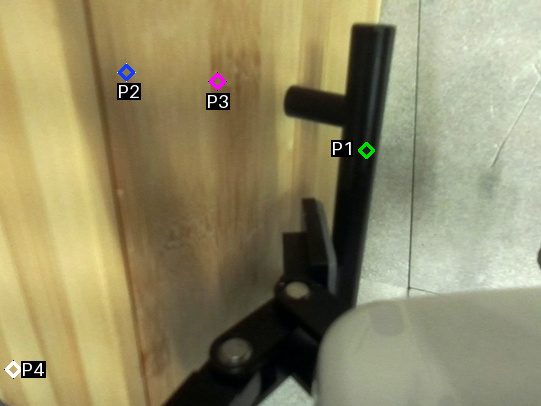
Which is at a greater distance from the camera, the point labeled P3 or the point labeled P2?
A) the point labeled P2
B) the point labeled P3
B) the point labeled P3
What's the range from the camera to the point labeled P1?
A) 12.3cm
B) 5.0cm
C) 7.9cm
A) 12.3cm
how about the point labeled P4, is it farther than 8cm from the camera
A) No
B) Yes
B) Yes
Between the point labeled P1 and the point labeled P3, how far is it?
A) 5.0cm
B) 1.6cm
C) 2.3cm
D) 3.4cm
A) 5.0cm
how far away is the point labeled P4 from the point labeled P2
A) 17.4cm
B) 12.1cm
B) 12.1cm
